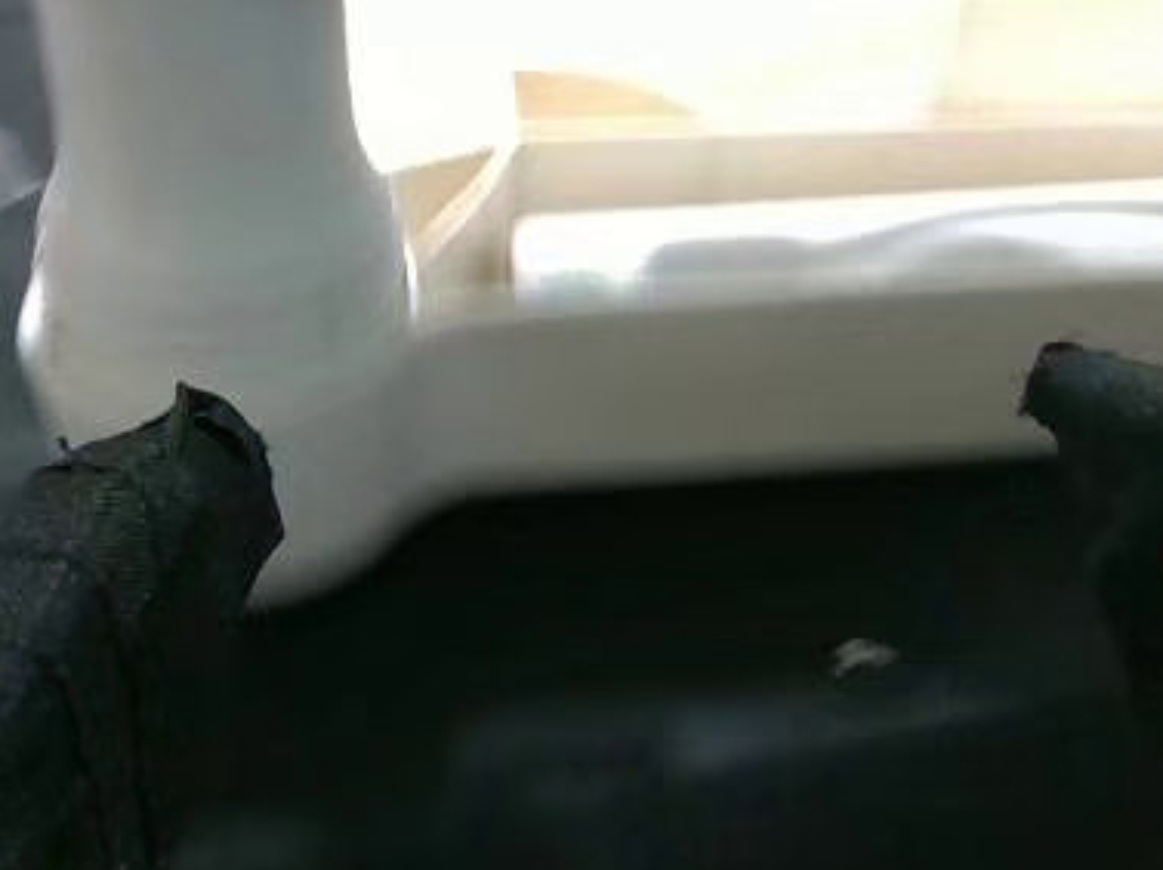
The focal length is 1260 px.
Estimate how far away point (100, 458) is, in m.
0.087
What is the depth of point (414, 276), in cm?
20.1
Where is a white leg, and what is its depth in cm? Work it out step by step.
Location: (217, 248)
Edges: (44, 214), (393, 214)
Apparent span = 393 − 44 = 349 px
Physical span ≈ 4.8 cm
Depth = focal length × physical span / apparent span = 1260 × 4.8 / 349 = 17.3 cm
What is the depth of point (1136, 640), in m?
0.091
